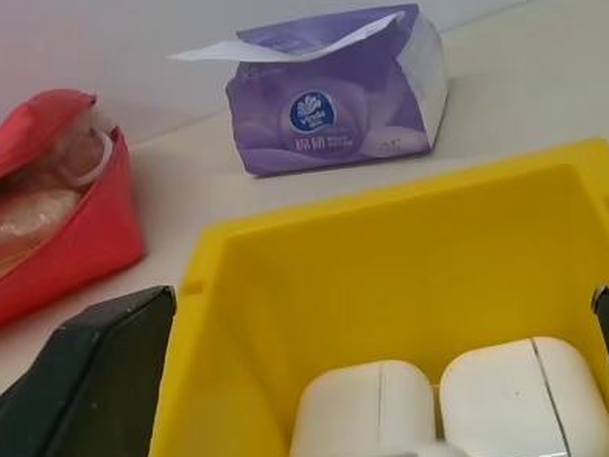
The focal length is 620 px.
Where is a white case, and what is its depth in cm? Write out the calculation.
Pixel: (522, 407)
Opposite edges: (446, 440), (603, 407)
Span in the image = sqrt((603 - 446)^2 + (440 - 407)^2) = 160 px
True span ≈ 4.1 cm
Depth = focal length * true span / span in the image = 620 * 4.1 / 160 = 15.9 cm
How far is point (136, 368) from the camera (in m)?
0.082
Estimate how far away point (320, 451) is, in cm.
17.2
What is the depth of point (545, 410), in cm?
15.6
